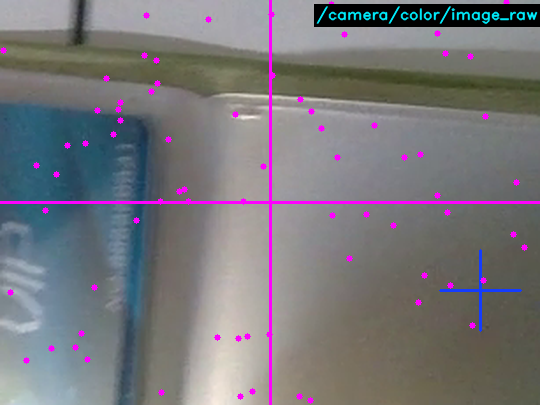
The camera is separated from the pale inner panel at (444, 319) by 0.09 m.
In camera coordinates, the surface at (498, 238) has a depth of 0.09 m.
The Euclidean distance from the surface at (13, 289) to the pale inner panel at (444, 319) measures 0.08 m.
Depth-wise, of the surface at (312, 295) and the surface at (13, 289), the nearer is the surface at (312, 295).
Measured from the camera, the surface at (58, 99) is 0.11 m away.
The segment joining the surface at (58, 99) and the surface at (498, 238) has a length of 0.07 m.
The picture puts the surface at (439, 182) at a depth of 0.09 m.
